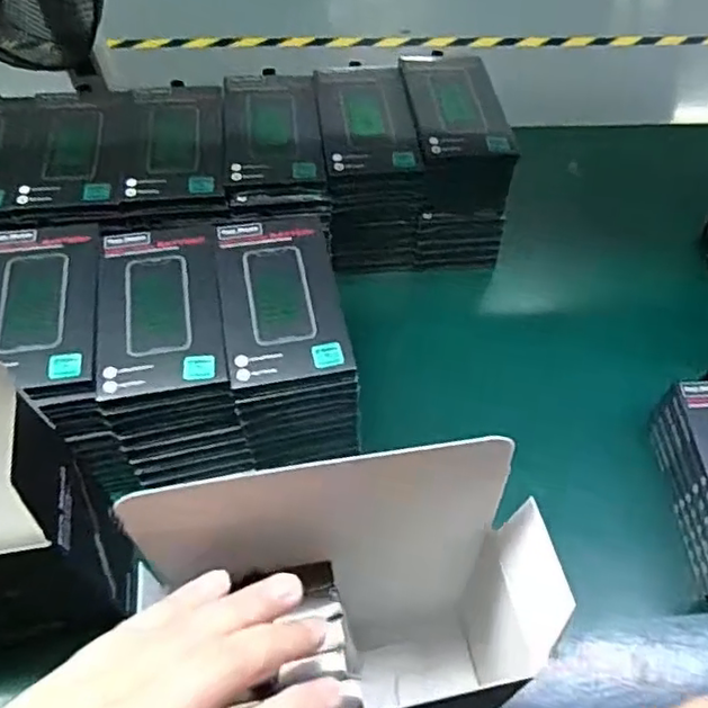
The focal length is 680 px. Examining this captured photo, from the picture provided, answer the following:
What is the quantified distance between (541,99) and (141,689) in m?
2.233

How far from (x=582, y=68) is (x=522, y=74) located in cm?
18.4

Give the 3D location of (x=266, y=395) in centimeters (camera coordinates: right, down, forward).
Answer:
(-5.5, 2.5, 43.4)

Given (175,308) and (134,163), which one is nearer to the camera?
(175,308)

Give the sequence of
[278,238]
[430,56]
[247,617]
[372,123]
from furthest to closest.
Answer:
[430,56] > [372,123] > [278,238] > [247,617]

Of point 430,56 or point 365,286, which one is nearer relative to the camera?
point 430,56

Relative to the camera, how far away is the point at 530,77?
2.111 meters

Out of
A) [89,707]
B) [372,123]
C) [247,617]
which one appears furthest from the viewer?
[372,123]

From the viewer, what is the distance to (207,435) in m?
0.463

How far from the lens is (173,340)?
0.440 meters

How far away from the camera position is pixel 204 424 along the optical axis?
1.491ft

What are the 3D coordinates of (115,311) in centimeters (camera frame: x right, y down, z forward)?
(-15.7, -2.9, 45.5)

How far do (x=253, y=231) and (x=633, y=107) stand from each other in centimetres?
193.5

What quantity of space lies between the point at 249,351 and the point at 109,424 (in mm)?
99

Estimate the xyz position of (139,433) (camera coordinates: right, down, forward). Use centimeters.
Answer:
(-13.8, 5.0, 45.1)

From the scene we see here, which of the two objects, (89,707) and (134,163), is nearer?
(89,707)

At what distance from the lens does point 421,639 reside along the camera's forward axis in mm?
460

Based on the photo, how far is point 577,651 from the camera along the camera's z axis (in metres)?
0.469

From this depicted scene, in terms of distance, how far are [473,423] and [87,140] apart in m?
0.452

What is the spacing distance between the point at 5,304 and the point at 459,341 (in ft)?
1.394

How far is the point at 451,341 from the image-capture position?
28.07 inches

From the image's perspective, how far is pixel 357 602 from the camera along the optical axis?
457 millimetres

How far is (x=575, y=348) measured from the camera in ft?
2.267
